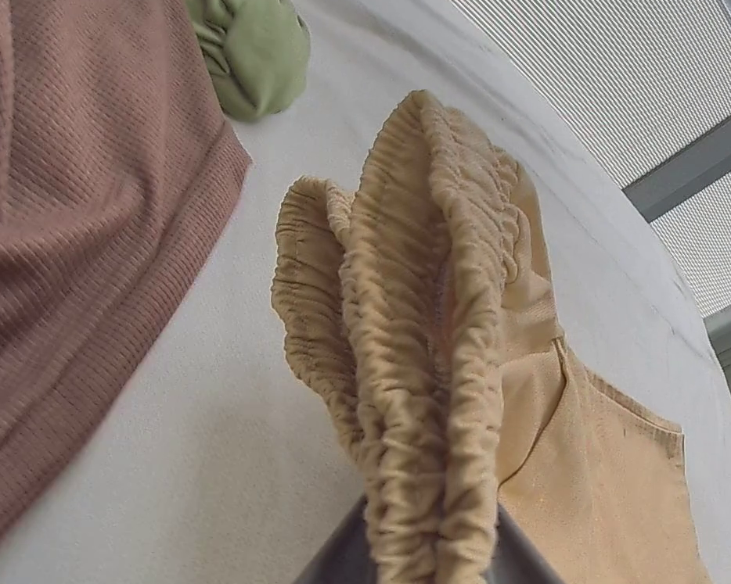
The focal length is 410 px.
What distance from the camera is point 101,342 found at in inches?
4.47

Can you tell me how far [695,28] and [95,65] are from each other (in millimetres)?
1445

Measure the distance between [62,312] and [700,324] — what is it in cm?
142.4

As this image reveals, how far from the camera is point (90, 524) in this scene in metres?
0.096

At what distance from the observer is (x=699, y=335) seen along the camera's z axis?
888mm

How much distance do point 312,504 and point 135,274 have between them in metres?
0.100

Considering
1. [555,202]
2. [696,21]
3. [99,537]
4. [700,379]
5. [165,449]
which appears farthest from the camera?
[696,21]

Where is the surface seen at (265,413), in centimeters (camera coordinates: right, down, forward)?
(-3.7, 4.4, 14.5)

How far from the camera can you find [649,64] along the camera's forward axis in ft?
3.081

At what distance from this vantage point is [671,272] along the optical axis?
1.018 m

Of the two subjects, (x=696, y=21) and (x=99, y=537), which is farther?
(x=696, y=21)

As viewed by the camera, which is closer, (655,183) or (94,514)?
(94,514)

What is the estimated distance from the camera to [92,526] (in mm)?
96

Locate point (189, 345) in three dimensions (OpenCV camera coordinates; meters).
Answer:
(-0.063, 0.019, 0.140)

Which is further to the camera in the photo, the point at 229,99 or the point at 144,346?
the point at 229,99

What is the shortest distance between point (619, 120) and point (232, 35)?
1.342 metres

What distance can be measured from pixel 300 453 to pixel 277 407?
1.9 centimetres

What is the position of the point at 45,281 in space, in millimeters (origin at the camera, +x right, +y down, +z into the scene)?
(-91, -2, 100)

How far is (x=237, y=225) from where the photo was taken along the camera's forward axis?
176 mm

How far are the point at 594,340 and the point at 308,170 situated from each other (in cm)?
30.4

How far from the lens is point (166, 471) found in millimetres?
116

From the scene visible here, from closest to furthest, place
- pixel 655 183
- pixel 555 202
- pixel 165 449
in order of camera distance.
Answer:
pixel 165 449 < pixel 555 202 < pixel 655 183

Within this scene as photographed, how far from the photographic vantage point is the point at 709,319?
4.540ft
